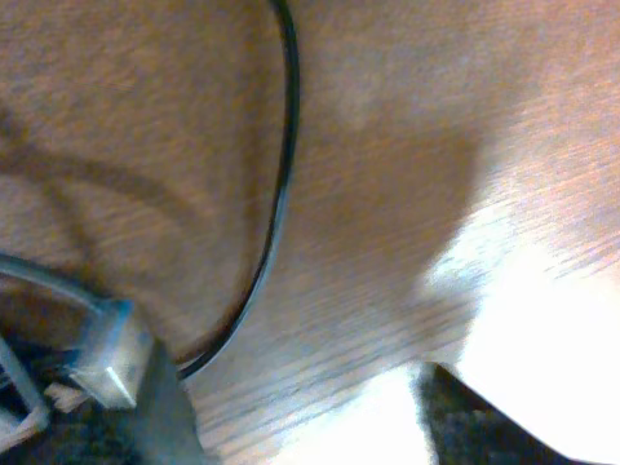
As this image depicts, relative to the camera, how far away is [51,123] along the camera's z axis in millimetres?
88

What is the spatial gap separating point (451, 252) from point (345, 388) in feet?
0.230

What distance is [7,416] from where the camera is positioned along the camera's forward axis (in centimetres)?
11.0

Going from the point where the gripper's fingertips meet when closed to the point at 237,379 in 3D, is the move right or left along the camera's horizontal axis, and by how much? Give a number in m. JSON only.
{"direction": "left", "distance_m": 0.022}

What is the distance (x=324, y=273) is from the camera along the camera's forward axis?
0.461 ft

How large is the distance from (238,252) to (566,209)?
152 millimetres

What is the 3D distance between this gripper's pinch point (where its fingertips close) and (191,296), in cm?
4.4

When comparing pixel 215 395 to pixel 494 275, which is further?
pixel 494 275

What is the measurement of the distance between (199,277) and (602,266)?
8.65 inches

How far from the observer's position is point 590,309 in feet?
0.808

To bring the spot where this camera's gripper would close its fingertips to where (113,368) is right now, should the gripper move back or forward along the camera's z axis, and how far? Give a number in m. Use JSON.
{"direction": "back", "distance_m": 0.026}

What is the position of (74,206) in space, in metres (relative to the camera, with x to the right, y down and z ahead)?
(-0.055, -0.006, 0.097)

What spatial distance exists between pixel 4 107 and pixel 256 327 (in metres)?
0.090

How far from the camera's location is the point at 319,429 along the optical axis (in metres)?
0.178

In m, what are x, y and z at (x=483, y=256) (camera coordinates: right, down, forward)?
(0.072, 0.010, 0.176)

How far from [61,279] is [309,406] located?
10.7 cm

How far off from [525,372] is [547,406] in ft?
0.205

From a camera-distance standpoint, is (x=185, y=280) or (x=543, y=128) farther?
(x=543, y=128)

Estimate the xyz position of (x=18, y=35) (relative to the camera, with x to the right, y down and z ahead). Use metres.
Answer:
(-0.056, -0.038, 0.079)

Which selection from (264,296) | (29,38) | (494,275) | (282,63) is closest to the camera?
(29,38)

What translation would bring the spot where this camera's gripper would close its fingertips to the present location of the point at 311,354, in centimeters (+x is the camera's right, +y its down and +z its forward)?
(0.4, 1.1, 6.1)

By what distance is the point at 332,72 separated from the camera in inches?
4.38

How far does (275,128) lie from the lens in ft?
0.364

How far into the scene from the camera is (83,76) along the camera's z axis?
87 mm

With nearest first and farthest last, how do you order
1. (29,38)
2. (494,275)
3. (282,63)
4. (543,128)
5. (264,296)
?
1. (29,38)
2. (282,63)
3. (264,296)
4. (543,128)
5. (494,275)

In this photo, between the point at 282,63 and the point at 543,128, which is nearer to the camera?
the point at 282,63

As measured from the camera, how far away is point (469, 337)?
0.200 meters
